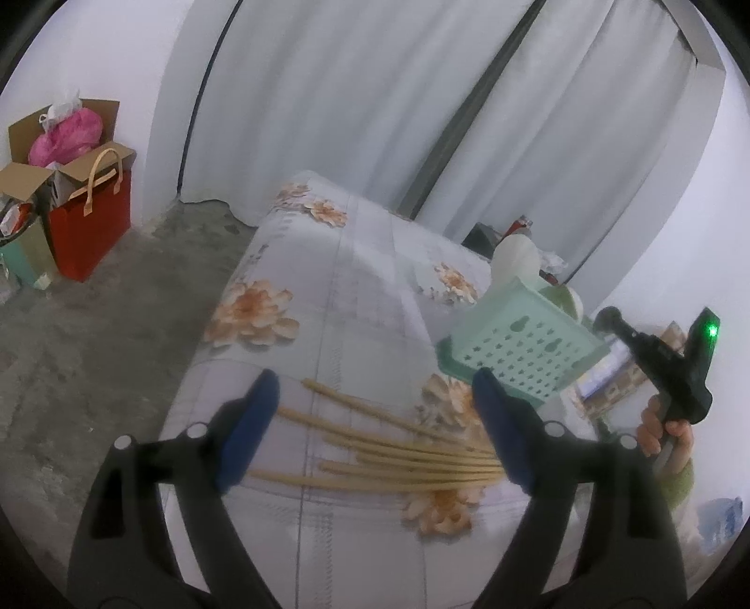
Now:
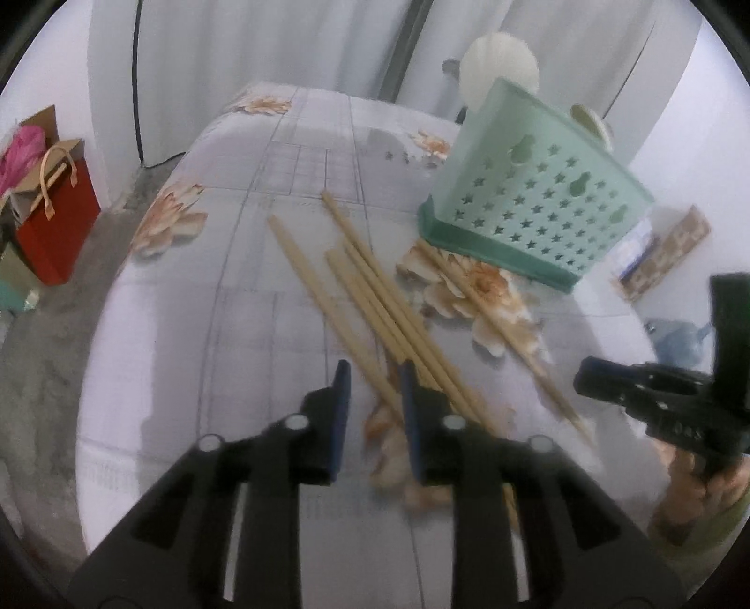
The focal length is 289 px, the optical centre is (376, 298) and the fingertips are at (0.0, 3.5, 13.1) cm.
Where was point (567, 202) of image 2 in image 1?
[542, 355]
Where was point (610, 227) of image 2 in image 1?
[570, 370]
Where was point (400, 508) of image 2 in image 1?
[417, 533]
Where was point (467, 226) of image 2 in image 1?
[472, 365]
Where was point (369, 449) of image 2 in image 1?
[402, 496]
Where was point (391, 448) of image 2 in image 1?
[414, 496]
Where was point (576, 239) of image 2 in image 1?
[545, 378]
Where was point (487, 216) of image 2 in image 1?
[486, 360]
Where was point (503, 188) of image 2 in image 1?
[501, 345]
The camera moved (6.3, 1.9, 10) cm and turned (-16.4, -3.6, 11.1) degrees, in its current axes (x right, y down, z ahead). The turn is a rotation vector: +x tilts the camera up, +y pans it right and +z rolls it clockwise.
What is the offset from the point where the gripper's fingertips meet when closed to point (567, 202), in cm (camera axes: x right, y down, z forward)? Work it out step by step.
Match in image 1: (542, 355)
Lens distortion: too large to triangulate
Estimated depth ≈ 18.1 cm
Right of the camera ≈ 15.0 cm
Down from the camera ≈ -7.6 cm
Offset = (right, down, depth) - fingertips = (15.0, -7.6, 18.1) - (0.0, 3.5, 13.1) = (15.0, -11.1, 5.0) cm
Between the fingers? no
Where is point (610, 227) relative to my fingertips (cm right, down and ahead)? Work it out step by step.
Match in image 1: (570, 370)
Lens distortion: too large to triangulate
Estimated depth ≈ 18.9 cm
Right of the camera ≈ 20.8 cm
Down from the camera ≈ -6.3 cm
Offset = (right, down, depth) - fingertips = (20.8, -6.3, 18.9) - (0.0, 3.5, 13.1) = (20.8, -9.8, 5.8) cm
Between the fingers? no
